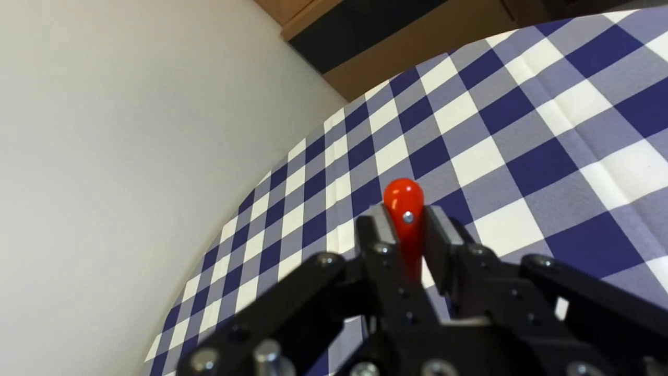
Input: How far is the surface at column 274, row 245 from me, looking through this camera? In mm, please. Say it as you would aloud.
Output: Five hundred forty-four millimetres.
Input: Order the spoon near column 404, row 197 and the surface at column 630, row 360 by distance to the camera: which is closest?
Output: The surface at column 630, row 360.
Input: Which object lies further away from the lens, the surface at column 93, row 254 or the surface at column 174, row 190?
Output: The surface at column 174, row 190.
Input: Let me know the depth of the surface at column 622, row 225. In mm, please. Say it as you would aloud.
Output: Two hundred forty-four millimetres.
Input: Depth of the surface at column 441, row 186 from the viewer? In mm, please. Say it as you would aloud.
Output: Three hundred seventy-three millimetres.
